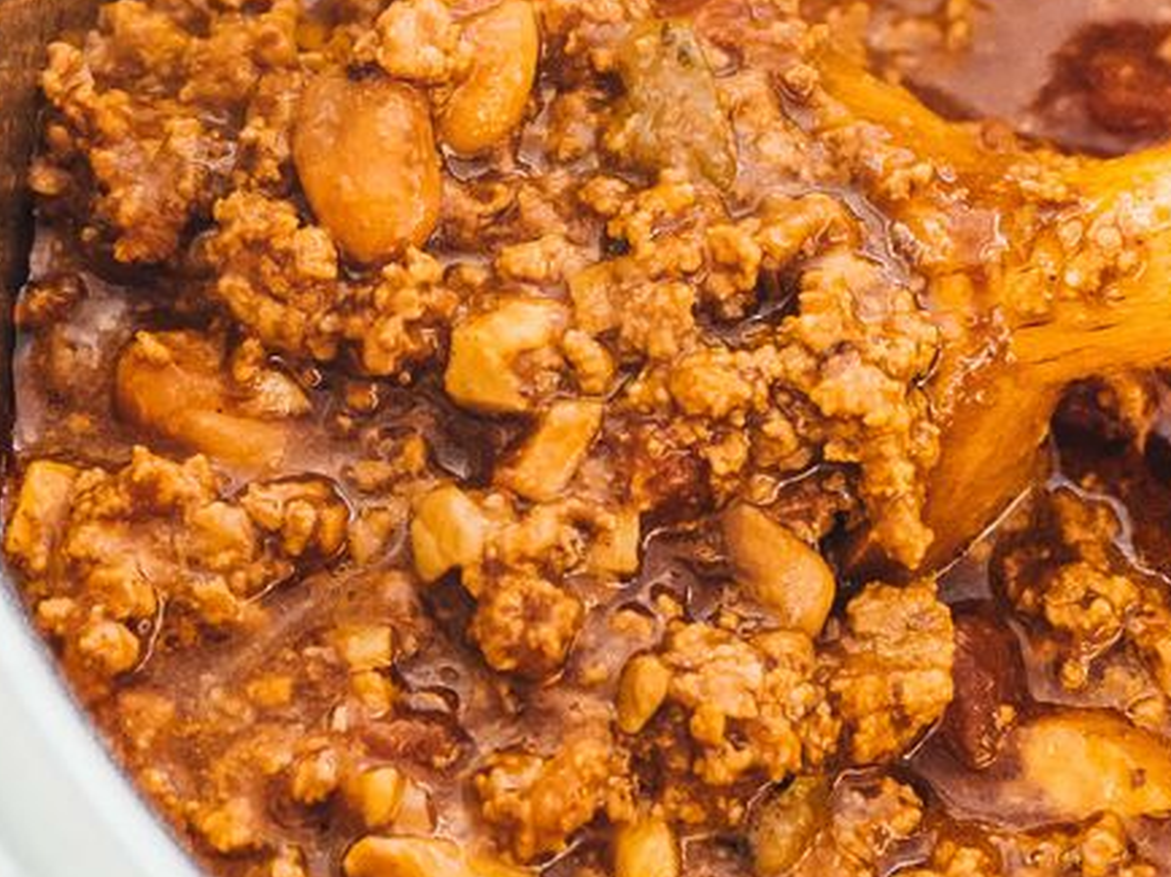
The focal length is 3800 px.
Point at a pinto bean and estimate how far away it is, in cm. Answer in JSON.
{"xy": [368, 165], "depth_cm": 27.7}
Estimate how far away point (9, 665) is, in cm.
22.8
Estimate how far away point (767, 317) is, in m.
0.28
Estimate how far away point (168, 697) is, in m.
0.27
